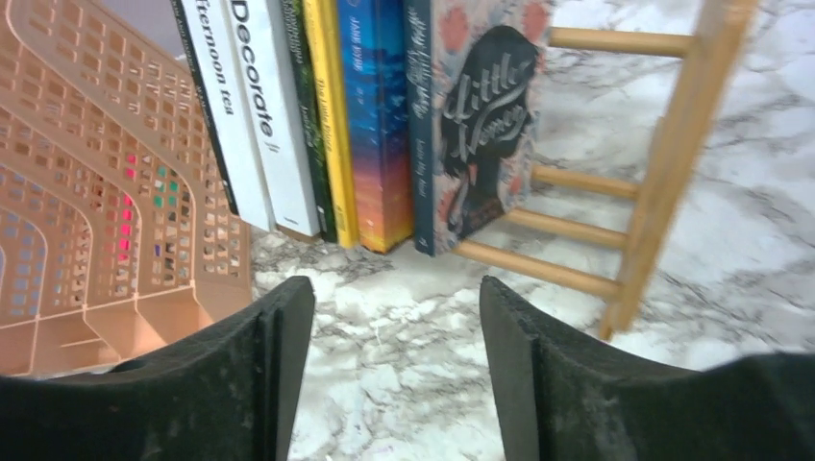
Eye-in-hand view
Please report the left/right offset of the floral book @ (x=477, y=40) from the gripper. Right 0.049 m
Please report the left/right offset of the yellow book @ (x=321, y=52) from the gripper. Left 0.048 m
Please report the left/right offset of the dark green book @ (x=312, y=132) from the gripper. Left 0.062 m
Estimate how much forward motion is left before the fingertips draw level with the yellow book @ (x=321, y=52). 0.166 m
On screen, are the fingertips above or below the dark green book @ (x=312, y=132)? Below
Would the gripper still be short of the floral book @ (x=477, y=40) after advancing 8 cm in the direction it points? Yep
